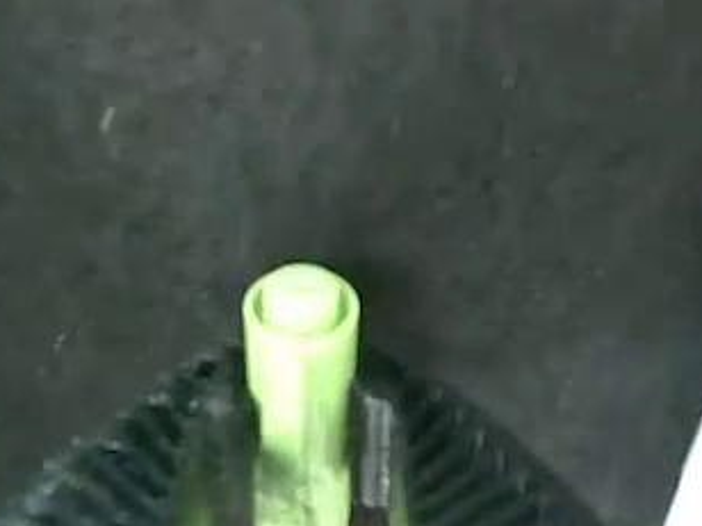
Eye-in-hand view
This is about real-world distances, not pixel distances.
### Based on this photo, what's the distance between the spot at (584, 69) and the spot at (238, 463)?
5.9 cm

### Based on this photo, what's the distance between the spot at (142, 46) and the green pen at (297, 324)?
3.4 cm

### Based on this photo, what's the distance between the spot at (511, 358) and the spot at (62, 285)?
5.7 cm

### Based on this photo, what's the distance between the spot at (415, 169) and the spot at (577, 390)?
3.9 cm

